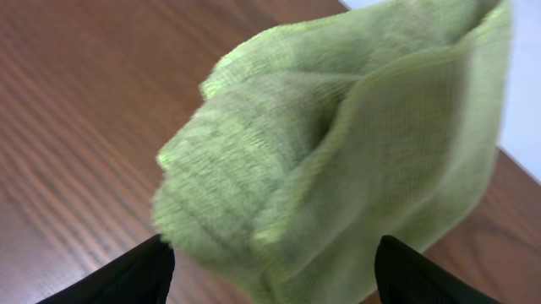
<question>Compare the point at x=157, y=49 with the point at x=55, y=267: which one is closer to the camera?
(1) the point at x=157, y=49
(2) the point at x=55, y=267</question>
<answer>2</answer>
<question>Along the viewing direction, how far away is the point at x=56, y=192?
(1) 208 mm
(2) 97 mm</question>
<answer>1</answer>
<question>If I drew a straight line from the point at x=488, y=252 to the point at x=167, y=42, how long would it be?
(1) 216 mm
(2) 366 mm</question>
<answer>2</answer>
<question>Which is further off, the point at x=195, y=277 or the point at x=488, y=252?
(1) the point at x=488, y=252
(2) the point at x=195, y=277</question>
<answer>1</answer>
